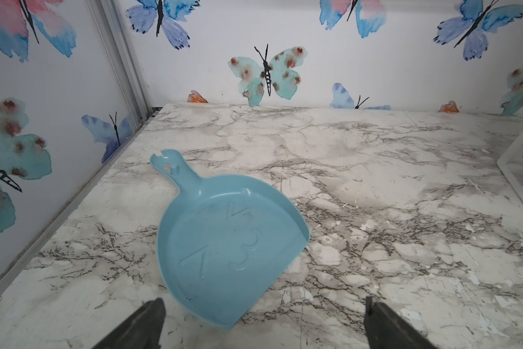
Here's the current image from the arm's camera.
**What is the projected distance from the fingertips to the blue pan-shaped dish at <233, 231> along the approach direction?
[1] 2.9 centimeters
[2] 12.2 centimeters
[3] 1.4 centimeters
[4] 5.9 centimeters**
2

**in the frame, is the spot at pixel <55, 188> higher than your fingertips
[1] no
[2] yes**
2

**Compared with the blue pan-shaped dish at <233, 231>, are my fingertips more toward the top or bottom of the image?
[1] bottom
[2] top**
1

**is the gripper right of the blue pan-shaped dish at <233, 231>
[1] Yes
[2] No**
1

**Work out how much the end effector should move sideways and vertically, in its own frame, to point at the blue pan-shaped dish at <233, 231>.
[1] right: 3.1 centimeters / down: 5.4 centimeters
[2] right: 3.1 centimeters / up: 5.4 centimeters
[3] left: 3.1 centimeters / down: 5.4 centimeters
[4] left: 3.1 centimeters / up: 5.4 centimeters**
3

